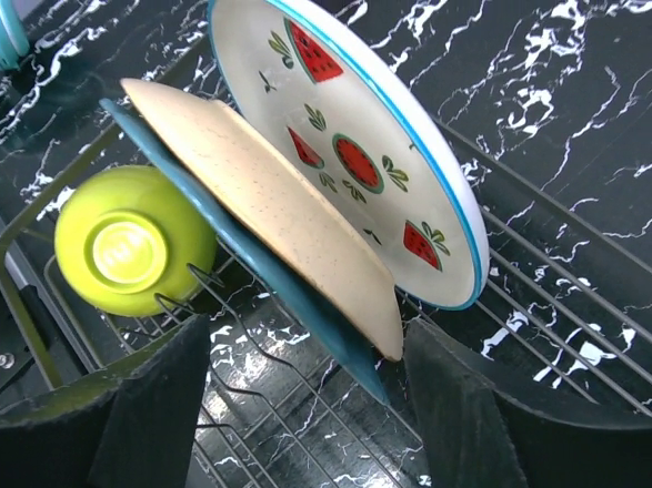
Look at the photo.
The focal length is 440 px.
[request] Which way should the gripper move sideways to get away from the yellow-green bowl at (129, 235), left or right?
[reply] right
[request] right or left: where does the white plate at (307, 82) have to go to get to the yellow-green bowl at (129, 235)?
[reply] left
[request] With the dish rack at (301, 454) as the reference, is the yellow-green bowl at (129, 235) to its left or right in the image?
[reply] left
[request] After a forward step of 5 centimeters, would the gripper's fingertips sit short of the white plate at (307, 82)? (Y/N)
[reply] Y.
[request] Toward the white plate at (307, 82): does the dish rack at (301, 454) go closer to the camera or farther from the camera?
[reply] closer
